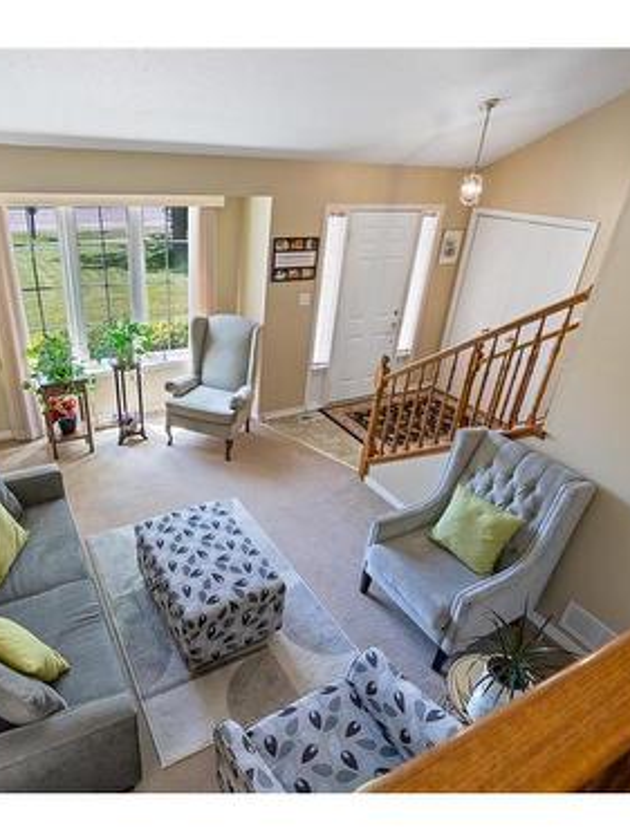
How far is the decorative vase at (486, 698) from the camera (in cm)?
168.4
